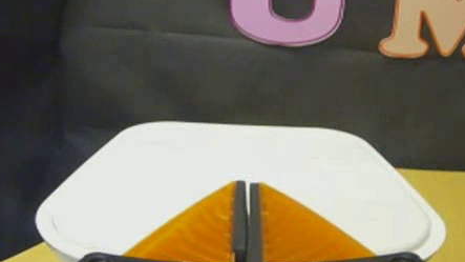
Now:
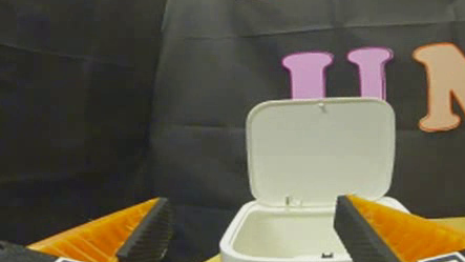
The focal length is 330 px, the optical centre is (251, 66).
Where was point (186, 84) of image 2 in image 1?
out of view
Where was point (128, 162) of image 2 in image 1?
[39, 71]
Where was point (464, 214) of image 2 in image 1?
[419, 163]
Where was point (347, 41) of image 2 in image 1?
out of view
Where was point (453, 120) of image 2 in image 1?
[420, 47]
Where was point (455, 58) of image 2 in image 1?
out of view
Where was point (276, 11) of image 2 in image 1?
out of view
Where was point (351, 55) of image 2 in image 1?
out of view
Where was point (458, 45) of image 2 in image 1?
out of view
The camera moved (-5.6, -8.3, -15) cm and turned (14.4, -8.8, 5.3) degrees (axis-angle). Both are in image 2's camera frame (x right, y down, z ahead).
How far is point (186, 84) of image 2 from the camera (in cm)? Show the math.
Match in image 1: out of view, so can't triangulate
Depth ≈ 112.7 cm
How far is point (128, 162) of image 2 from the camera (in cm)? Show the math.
Match in image 1: (39, 71)
Lens distortion: too large to triangulate
Depth ≈ 99.8 cm
